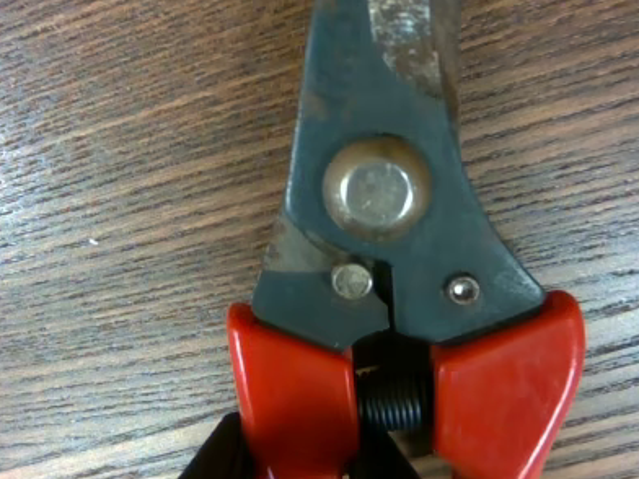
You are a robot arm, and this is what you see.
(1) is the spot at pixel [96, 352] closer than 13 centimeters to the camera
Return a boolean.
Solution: True
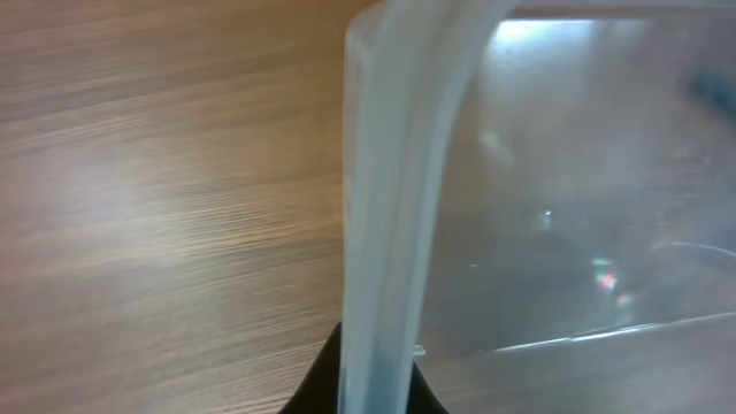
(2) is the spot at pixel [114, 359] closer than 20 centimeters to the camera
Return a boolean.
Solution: False
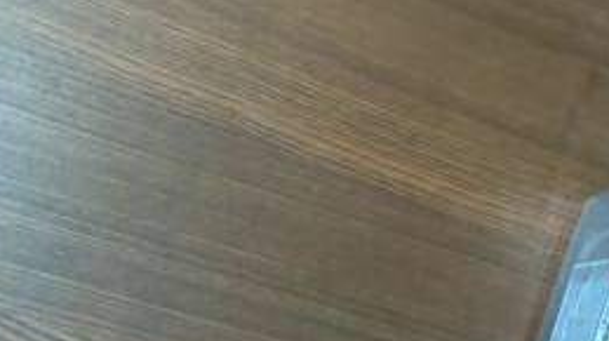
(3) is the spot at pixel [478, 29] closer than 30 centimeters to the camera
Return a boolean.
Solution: False
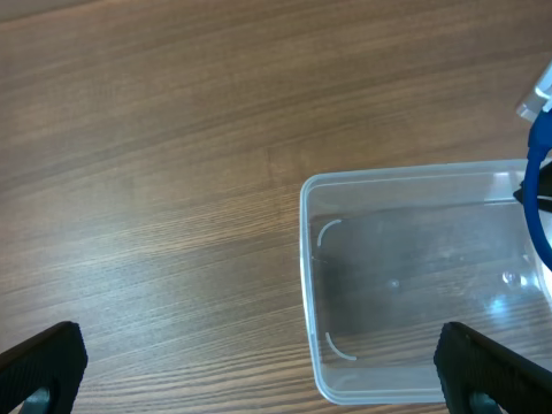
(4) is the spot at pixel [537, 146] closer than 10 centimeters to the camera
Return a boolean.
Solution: False
